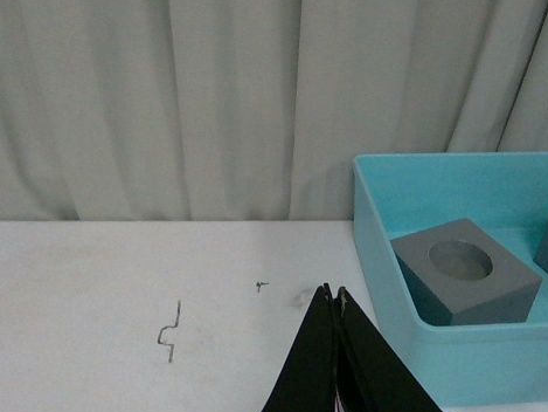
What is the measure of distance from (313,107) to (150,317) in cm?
25.8

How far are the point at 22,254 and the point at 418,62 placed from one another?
18.58 inches

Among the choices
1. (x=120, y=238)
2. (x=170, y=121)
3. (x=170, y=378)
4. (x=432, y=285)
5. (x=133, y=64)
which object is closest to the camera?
(x=432, y=285)

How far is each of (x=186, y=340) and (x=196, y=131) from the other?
0.673 ft

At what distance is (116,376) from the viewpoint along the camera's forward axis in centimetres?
39.4

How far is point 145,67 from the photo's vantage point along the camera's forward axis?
44.5cm

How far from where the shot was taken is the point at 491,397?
1.189 ft

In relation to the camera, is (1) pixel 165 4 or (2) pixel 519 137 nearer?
(1) pixel 165 4

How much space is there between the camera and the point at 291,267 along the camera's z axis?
1.652 feet

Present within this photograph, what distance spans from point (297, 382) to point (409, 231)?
19.72 inches

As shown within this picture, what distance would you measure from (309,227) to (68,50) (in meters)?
0.32

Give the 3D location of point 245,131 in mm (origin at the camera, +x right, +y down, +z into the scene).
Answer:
(-29, -78, 491)

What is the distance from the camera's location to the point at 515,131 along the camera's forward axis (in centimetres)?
49.5

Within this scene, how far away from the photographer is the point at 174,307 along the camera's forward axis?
457 millimetres

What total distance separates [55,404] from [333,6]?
15.75 inches

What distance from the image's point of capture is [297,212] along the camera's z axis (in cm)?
56.3

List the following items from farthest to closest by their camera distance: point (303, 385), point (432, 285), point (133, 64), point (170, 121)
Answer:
point (170, 121) > point (133, 64) > point (432, 285) > point (303, 385)

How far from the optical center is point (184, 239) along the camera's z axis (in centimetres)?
54.2

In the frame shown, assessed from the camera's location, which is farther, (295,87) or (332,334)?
(295,87)

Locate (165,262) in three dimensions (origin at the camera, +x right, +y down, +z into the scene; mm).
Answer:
(-118, 61, 510)

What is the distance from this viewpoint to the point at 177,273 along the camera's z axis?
1.627ft

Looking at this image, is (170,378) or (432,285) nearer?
(432,285)

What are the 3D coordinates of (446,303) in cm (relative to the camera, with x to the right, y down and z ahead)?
(12.7, 7.2, 34.3)
